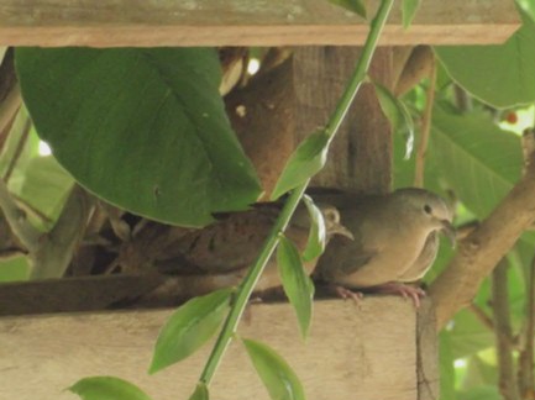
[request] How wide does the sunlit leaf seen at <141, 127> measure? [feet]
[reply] approximately 0.3ft
